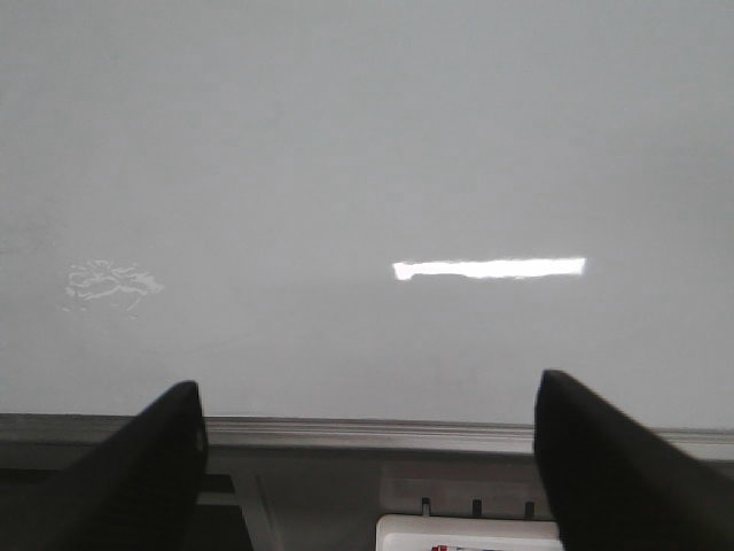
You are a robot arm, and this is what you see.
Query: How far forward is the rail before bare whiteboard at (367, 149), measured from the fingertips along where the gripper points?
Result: Around 25.9 cm to go.
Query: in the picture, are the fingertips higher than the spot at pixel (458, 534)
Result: Yes.
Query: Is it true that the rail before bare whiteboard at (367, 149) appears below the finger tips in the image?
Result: No.
